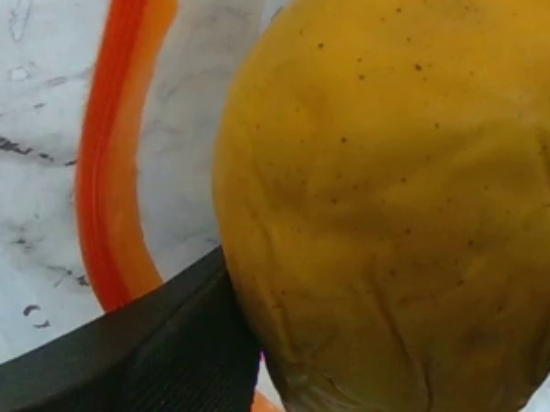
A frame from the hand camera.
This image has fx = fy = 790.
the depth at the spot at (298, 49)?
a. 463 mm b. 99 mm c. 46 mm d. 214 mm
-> b. 99 mm
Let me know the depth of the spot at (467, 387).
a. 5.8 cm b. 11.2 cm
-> b. 11.2 cm
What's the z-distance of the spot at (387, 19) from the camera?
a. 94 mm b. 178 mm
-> a. 94 mm
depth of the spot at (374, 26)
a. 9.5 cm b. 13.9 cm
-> a. 9.5 cm
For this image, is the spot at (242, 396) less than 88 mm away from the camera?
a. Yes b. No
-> b. No
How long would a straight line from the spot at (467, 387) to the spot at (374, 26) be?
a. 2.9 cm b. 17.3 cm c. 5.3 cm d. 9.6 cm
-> c. 5.3 cm
